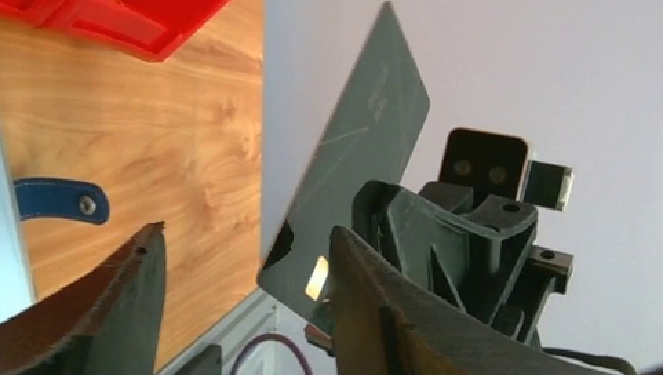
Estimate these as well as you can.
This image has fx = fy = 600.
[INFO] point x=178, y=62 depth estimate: 46.1 cm.
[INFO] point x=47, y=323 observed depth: 8.1 cm.
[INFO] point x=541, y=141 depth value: 67.0 cm.
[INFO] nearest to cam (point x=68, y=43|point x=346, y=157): Point x=346, y=157.
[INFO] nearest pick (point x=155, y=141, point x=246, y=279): Point x=155, y=141.
